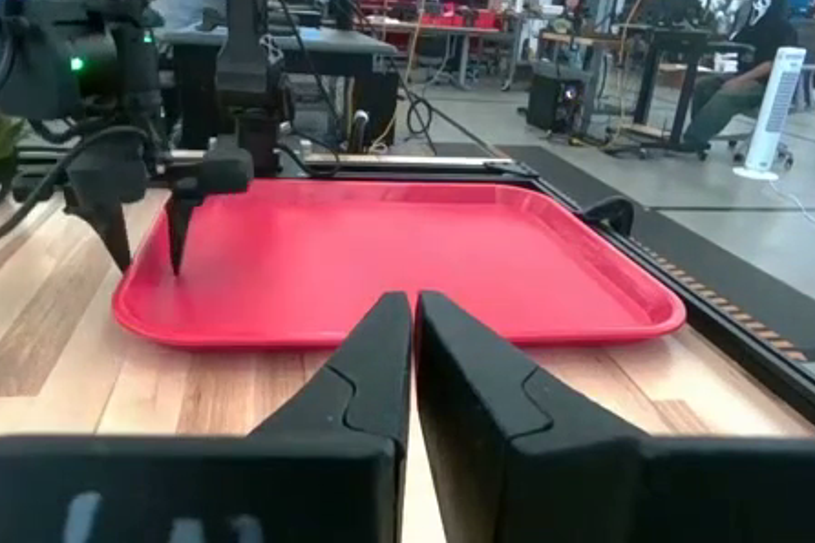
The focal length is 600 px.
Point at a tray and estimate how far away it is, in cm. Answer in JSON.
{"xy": [306, 244], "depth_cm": 59.3}
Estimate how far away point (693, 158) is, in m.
4.56
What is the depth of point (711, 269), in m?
2.66
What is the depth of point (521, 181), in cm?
79.7
